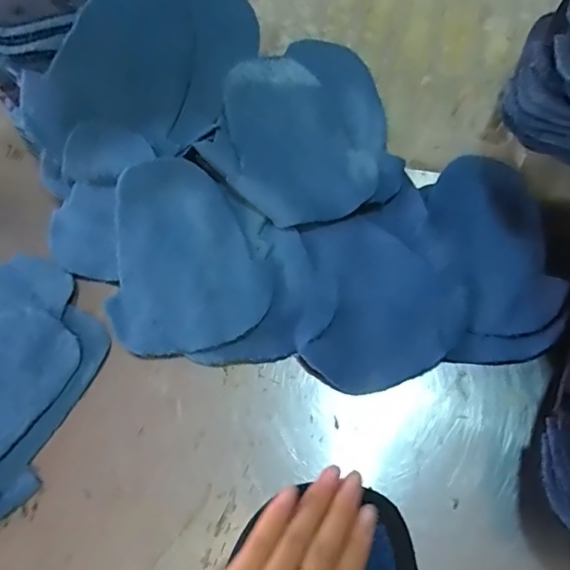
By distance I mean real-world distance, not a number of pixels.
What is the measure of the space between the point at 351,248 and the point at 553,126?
0.164 meters

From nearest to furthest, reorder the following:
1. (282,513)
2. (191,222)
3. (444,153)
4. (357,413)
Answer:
(282,513)
(357,413)
(191,222)
(444,153)

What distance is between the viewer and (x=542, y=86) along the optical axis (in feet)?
1.106

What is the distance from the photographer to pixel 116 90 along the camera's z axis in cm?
37.2

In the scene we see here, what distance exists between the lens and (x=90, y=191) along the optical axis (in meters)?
0.388

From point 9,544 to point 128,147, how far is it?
282mm

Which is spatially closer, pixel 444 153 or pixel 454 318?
pixel 454 318

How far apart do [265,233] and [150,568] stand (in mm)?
235

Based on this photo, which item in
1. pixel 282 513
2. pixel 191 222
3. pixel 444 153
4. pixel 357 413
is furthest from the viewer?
pixel 444 153

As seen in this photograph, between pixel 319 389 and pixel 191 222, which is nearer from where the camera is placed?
pixel 319 389

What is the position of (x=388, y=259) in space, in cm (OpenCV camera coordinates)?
(7.7, -1.9, 35.8)

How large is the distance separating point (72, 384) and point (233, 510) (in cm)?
13.8

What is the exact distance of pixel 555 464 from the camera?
0.966ft

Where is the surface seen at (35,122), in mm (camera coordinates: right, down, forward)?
(-194, -126, 372)

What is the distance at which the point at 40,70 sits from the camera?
35.2cm

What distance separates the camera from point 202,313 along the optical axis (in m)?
0.339

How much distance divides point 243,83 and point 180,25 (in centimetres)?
6.4

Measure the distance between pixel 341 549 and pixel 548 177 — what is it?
330 millimetres

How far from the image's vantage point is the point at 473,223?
372 mm

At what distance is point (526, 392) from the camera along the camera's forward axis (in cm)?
32.2

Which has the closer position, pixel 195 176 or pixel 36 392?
pixel 36 392

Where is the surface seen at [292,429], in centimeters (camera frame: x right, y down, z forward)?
(0.5, 9.4, 31.2)

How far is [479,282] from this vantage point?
0.350 metres
